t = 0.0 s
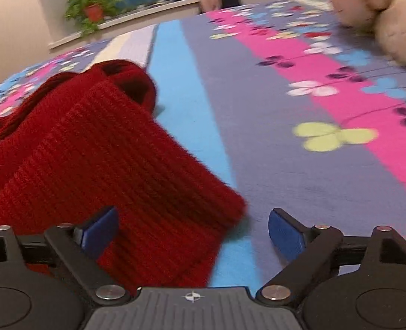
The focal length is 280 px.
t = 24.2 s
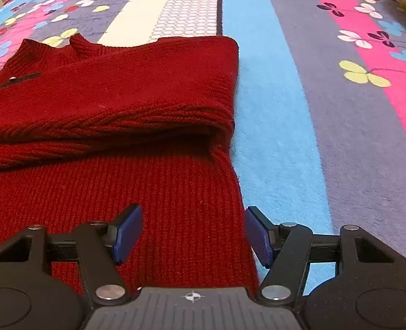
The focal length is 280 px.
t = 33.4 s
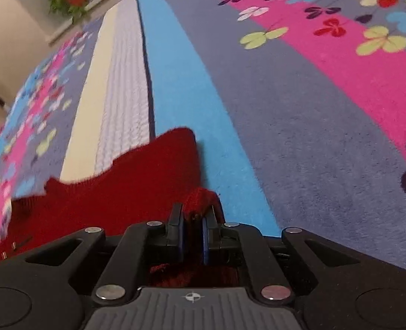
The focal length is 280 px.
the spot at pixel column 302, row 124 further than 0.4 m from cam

no

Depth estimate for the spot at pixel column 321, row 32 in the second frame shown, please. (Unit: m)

0.403 m

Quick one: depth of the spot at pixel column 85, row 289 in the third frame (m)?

0.068 m

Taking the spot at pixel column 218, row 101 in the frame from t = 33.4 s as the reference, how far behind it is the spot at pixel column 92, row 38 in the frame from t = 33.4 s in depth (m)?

0.638 m

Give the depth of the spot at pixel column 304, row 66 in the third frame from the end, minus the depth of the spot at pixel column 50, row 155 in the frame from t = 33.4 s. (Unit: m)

-0.129 m

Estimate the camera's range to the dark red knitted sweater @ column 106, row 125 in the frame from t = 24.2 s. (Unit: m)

0.222 m

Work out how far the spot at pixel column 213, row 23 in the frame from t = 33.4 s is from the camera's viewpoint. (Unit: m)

0.524 m

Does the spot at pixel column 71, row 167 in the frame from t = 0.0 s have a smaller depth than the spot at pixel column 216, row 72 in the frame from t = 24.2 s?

yes

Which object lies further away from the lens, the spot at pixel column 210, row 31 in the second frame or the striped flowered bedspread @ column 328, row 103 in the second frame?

the spot at pixel column 210, row 31 in the second frame

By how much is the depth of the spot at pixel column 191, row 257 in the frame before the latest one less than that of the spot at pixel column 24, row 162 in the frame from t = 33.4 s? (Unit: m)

0.415 m

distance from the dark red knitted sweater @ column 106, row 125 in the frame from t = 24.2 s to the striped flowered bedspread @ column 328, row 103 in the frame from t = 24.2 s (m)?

0.236 m

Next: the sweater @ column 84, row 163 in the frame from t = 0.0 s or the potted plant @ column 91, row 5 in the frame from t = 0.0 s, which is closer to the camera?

the sweater

